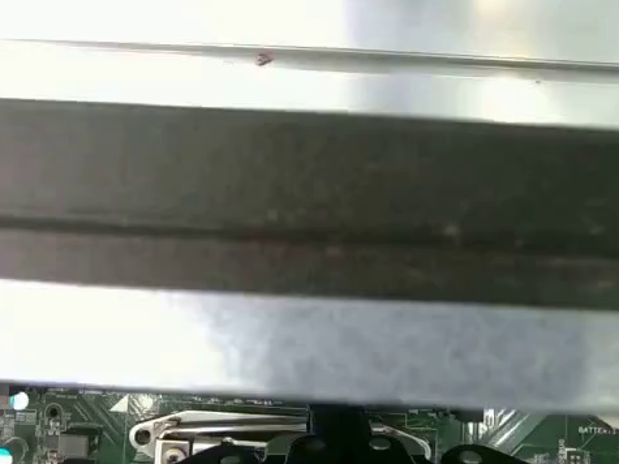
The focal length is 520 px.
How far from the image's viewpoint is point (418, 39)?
218 millimetres

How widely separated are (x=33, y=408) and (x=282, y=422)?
0.086 m

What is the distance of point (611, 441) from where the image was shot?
0.181 meters

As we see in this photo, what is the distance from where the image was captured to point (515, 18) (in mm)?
219

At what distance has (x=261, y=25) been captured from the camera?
218mm

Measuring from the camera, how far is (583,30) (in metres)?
0.218

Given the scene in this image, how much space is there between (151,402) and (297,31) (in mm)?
157

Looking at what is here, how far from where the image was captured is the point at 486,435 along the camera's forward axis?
181 mm

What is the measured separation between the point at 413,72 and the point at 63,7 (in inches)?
6.02

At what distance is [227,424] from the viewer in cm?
17.8

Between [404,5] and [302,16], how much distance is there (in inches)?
1.74

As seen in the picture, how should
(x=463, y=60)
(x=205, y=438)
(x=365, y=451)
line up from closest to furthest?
1. (x=365, y=451)
2. (x=205, y=438)
3. (x=463, y=60)

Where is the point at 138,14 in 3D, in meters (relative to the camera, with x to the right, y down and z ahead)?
(-0.073, -0.093, 0.217)

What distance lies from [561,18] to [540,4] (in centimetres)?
1.1

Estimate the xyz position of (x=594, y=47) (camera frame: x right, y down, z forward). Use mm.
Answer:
(122, -79, 218)

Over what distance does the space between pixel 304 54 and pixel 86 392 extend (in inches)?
6.14

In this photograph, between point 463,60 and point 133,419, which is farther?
point 463,60

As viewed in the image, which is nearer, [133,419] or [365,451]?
[365,451]

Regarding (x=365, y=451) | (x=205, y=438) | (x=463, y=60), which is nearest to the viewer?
(x=365, y=451)

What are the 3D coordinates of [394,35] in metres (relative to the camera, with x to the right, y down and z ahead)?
(0.036, -0.084, 0.218)

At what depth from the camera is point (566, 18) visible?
219mm

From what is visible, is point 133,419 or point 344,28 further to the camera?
point 344,28

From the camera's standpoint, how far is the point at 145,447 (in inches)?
7.00
